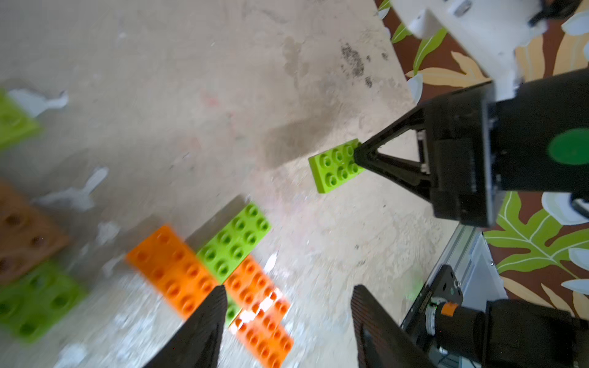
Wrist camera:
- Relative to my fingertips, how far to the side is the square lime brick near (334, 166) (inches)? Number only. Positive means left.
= -1.5
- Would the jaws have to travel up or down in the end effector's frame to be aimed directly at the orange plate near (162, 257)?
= down
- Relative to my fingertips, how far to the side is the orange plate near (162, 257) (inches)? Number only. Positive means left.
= 3.7
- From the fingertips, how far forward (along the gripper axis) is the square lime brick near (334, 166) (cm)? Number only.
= 10.7
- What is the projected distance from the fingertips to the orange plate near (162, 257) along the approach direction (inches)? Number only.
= 1.9
